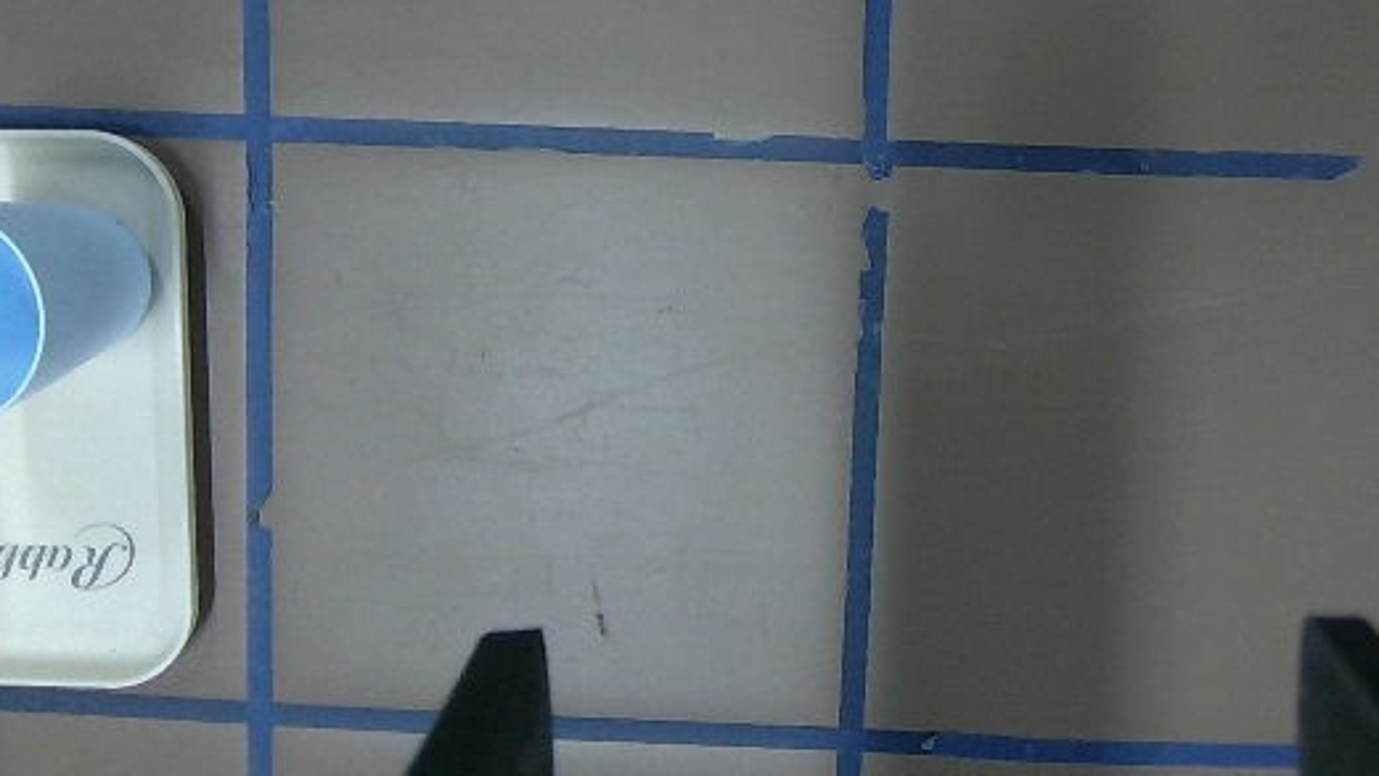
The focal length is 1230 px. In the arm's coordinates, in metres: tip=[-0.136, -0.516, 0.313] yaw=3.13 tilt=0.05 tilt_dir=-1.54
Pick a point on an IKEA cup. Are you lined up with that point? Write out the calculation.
IKEA cup: pixel (59, 276)
Going straight down, the gripper lands at: (863, 307)
Offset right in the image ~ -0.271 m
Offset up in the image ~ 0.024 m
Image right, in the arm's axes = (cos(yaw), sin(yaw)) = (cos(3.13), sin(3.13)) = (-1.000, 0.012)
Image up, in the arm's axes = (-sin(yaw), cos(yaw)) = (-0.012, -1.000)
Move = offset right * image right + offset up * image up = -0.271 * (-1.000, 0.012) + 0.024 * (-0.012, -1.000) = (0.271, -0.027) m
Goal = tip + move = (-0.136, -0.516) + (0.271, -0.027) = (0.135, -0.543) m
Distance to move = sqrt(0.271**2 + (-0.027)**2) = 0.272 m
Lined up (within 0.02 m)? 0.272 >= 0.02, so no
